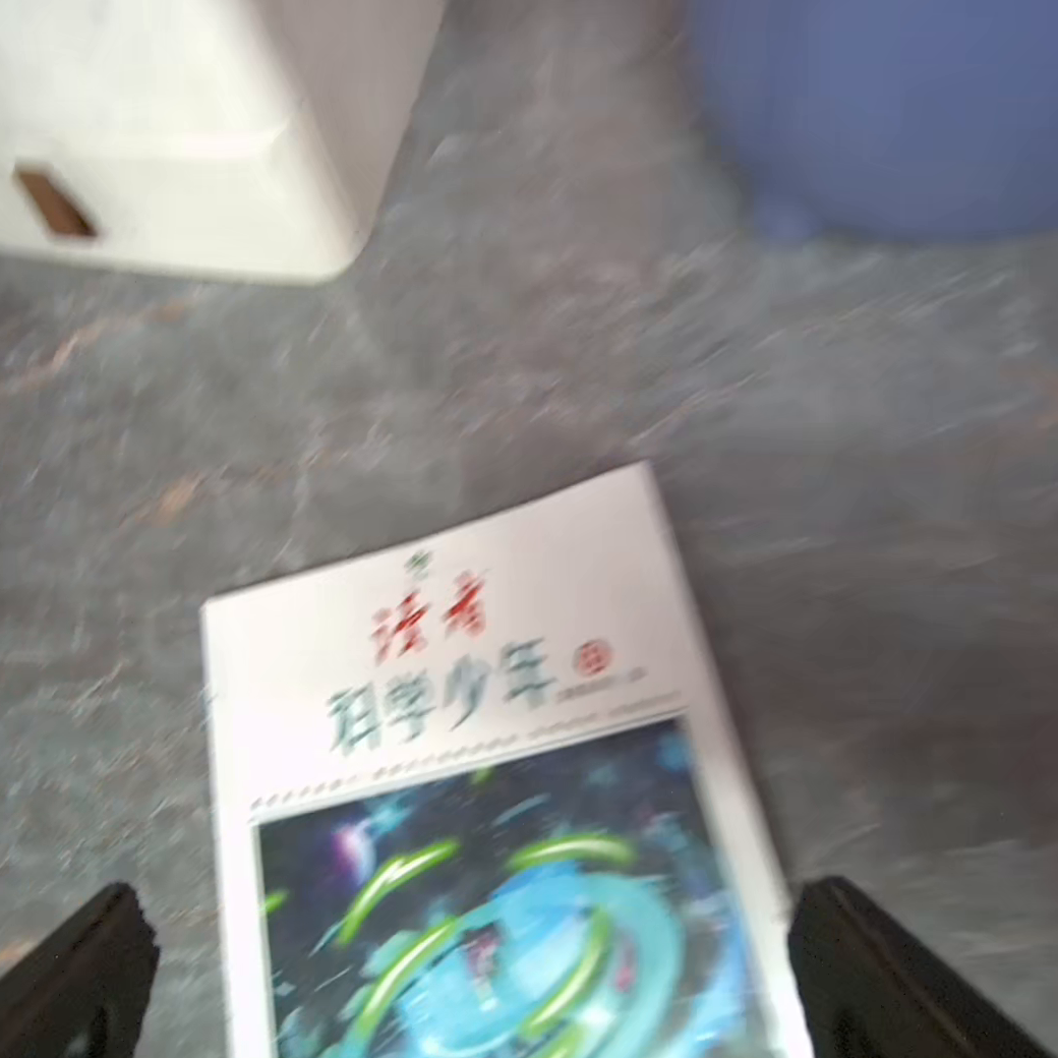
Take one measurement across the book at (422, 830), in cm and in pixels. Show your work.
Actual span ~ 19.6 cm
Edge pixels: (217, 844), (758, 808)
Apparent span = sqrt((758 - 217)**2 + (844 - 808)**2) = 542 px
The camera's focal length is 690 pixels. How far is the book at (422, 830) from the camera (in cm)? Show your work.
Distance from the camera = focal length * actual span / apparent span = 690 * 19.6 / 542 = 25.0 cm
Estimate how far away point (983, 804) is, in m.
0.220
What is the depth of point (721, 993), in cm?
21.7
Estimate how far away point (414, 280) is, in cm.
33.0
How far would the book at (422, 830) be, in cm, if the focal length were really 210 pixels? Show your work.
Distance from the camera = focal length * actual span / apparent span = 210 * 19.6 / 542 = 7.6 cm
